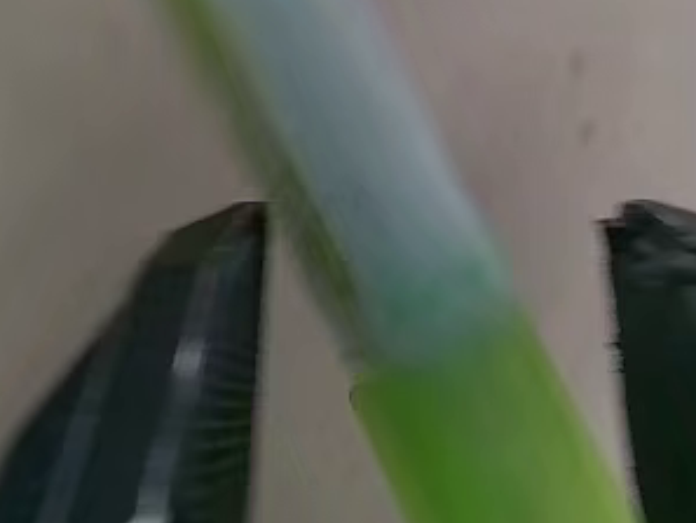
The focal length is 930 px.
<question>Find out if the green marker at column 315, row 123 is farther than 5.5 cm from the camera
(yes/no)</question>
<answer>yes</answer>
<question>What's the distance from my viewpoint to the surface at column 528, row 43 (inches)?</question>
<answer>5.2</answer>
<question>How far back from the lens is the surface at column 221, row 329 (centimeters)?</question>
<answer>7.8</answer>
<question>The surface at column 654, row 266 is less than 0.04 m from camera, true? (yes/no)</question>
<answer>no</answer>
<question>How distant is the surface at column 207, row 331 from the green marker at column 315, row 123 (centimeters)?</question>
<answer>3.5</answer>
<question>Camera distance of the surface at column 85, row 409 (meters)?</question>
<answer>0.068</answer>
